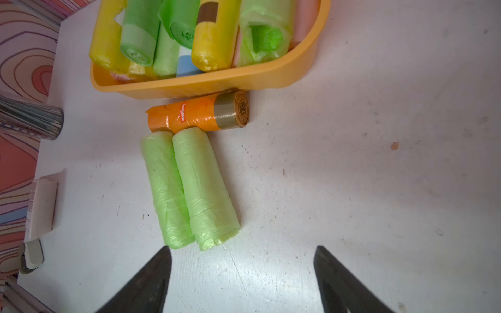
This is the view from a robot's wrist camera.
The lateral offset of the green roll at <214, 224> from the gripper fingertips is 3.1 cm left.
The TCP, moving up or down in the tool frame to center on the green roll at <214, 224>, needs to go 6.2 cm down.
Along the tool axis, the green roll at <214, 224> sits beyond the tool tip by 8.0 cm.
